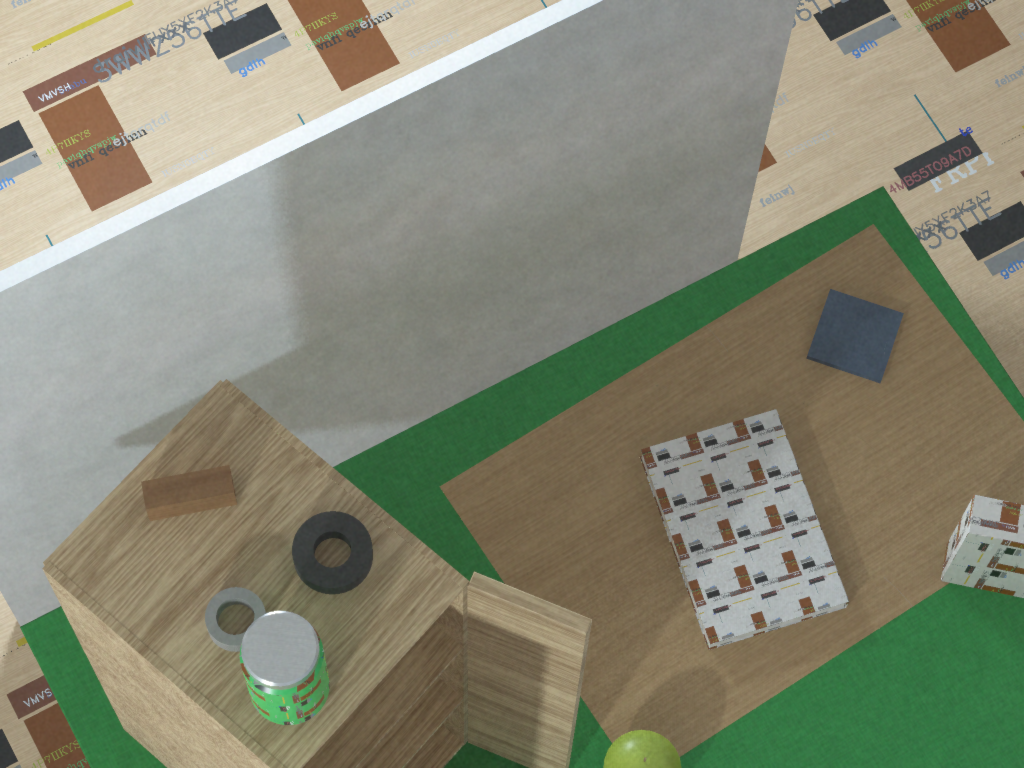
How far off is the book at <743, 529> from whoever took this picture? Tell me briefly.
I'd say 9.3 feet.

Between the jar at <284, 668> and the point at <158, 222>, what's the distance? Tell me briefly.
roughly 2.4 feet

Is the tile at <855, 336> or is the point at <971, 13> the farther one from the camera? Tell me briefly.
The point at <971, 13> is the more distant one.

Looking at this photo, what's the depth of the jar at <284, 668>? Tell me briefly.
About 6.8 feet from the camera.

